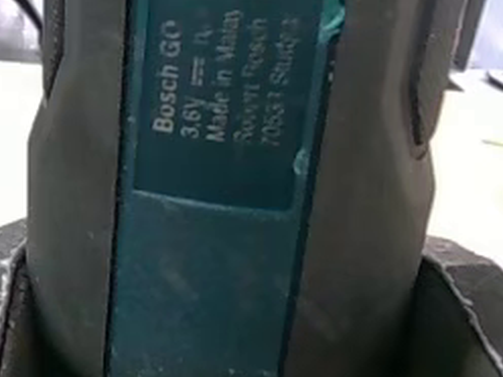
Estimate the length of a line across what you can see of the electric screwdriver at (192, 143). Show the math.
Real size ≈ 3.2 cm
Edges: (33, 137), (426, 153)
Size in pixels = √((426 - 33)² + (153 - 137)²) = 393 px
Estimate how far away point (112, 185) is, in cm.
6.4
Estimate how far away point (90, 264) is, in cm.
6.7
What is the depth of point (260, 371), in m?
0.068
